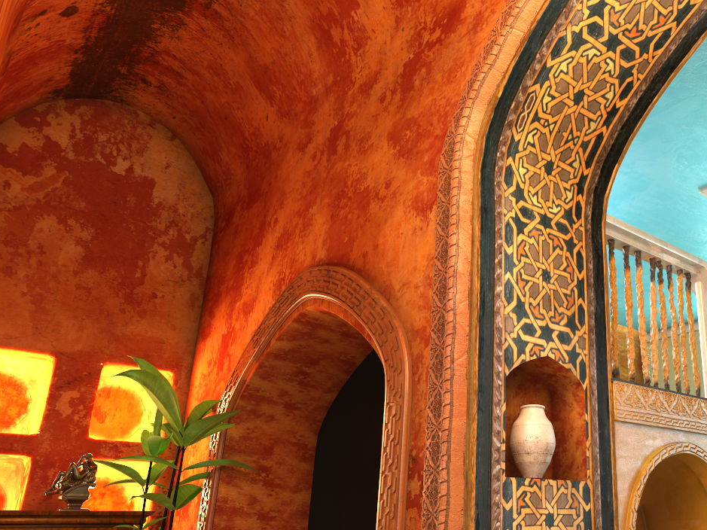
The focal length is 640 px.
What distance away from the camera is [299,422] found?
5.90 meters

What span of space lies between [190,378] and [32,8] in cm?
340

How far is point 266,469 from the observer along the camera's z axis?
570cm

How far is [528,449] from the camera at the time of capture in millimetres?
3166

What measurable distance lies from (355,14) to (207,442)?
3.76 metres

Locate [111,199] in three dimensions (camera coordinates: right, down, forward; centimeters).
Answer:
(-230, -62, 709)

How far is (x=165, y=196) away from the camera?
24.1 ft

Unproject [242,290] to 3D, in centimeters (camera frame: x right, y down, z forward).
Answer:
(-97, 24, 622)

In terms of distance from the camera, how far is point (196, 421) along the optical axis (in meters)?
5.55

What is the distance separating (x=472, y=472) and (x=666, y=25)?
2771 mm

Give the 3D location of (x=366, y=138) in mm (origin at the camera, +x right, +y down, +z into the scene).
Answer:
(89, -900, 4755)

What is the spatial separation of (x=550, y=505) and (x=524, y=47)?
2.45 meters

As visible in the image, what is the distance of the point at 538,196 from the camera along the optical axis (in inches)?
146

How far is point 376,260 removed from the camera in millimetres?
4153

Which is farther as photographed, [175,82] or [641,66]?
[175,82]

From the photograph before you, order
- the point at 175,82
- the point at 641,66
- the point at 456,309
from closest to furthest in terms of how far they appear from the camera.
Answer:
the point at 456,309 → the point at 641,66 → the point at 175,82

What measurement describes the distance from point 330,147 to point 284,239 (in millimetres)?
876

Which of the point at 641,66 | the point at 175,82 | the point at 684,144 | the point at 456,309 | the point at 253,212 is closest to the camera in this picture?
the point at 456,309

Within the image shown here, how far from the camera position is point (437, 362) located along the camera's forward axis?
3.25 meters

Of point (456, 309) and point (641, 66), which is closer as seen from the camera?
point (456, 309)

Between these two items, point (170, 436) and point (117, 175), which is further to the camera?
point (117, 175)

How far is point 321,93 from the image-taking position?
18.3 feet

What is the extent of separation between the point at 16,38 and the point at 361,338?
331cm
